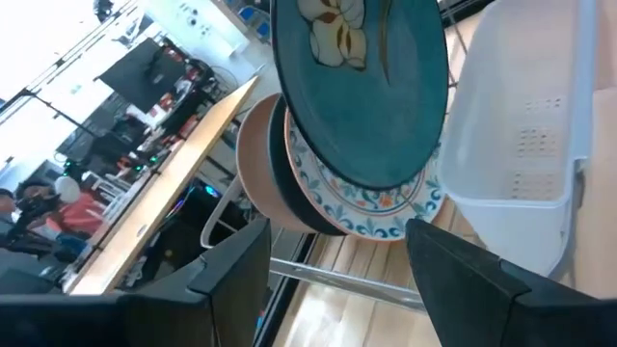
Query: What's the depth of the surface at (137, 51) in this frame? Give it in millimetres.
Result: The depth is 2511 mm.
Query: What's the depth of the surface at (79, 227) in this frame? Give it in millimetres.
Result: The depth is 2309 mm.
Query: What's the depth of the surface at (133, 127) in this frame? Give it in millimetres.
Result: The depth is 2956 mm.
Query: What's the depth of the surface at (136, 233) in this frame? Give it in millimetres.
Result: The depth is 1612 mm.
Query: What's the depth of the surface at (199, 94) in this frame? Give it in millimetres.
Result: The depth is 2741 mm.
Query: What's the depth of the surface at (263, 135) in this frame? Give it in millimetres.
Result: The depth is 385 mm.
